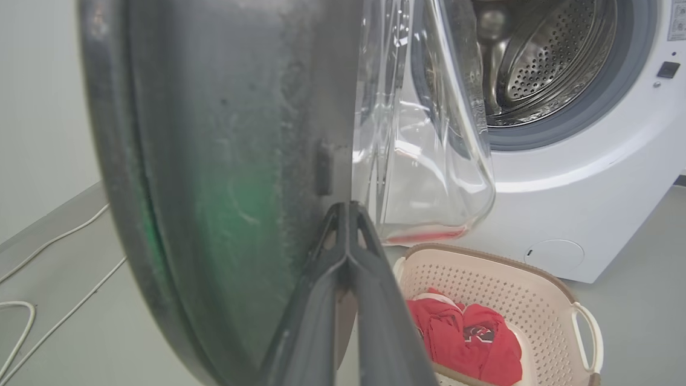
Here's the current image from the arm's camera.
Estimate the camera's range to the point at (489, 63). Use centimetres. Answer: 79.9 centimetres
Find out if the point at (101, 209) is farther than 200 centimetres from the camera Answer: No
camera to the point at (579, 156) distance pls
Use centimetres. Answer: 50.4 centimetres
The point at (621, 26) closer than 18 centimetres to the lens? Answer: No
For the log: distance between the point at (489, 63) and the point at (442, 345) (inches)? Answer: 28.7 inches
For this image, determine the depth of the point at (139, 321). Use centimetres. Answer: 62.7 centimetres
